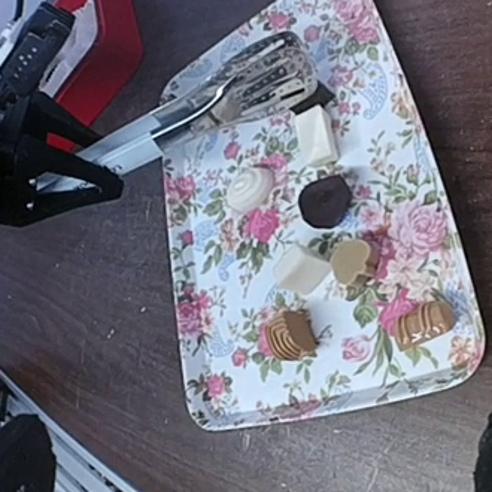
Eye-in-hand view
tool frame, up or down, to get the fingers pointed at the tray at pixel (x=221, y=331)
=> Down
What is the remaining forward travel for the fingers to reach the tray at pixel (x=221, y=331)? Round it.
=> 0.21 metres
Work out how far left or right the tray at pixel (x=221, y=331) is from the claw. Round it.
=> Left 0.03 metres
